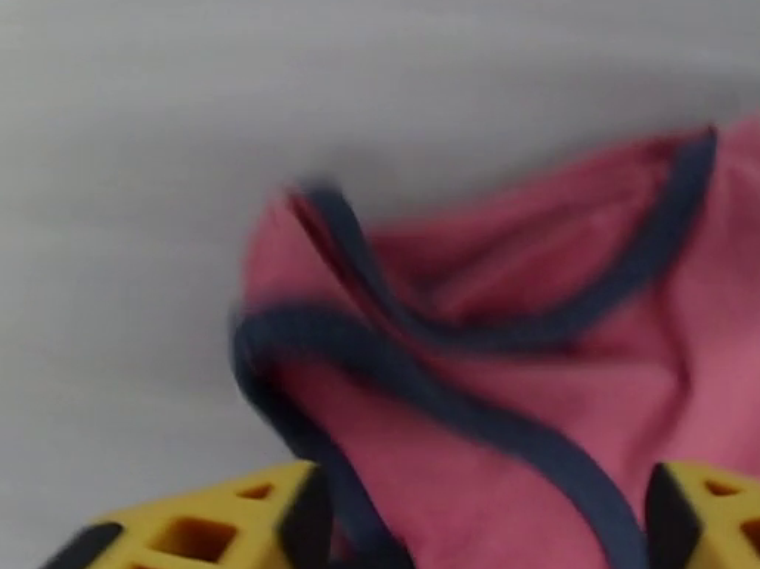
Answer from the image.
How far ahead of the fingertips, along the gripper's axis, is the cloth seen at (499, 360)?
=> Approximately 100 millimeters.
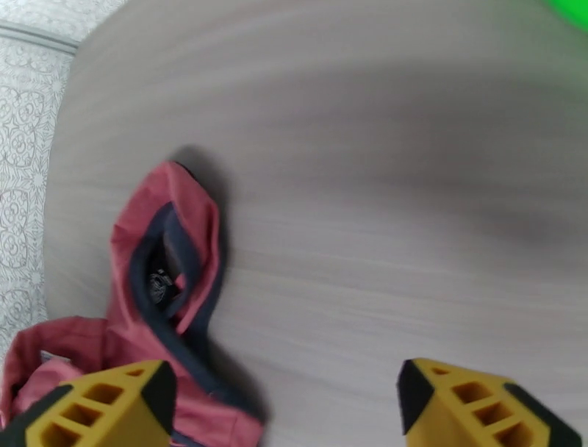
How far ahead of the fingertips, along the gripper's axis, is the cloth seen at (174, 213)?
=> Approximately 133 millimeters.
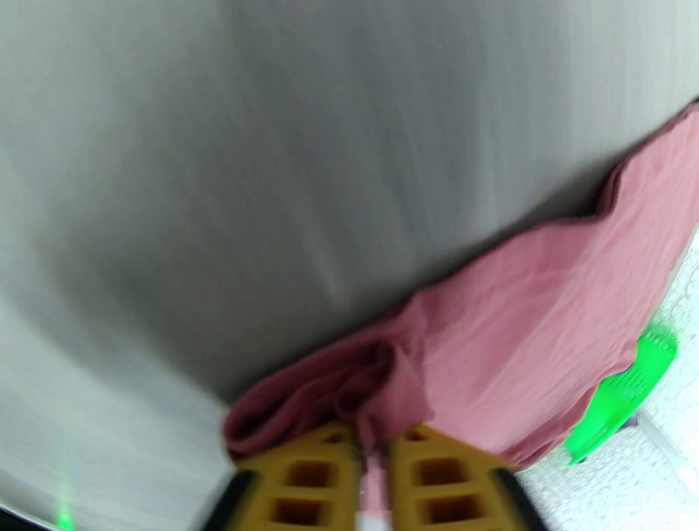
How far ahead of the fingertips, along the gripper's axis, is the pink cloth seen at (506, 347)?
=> Approximately 45 millimeters.
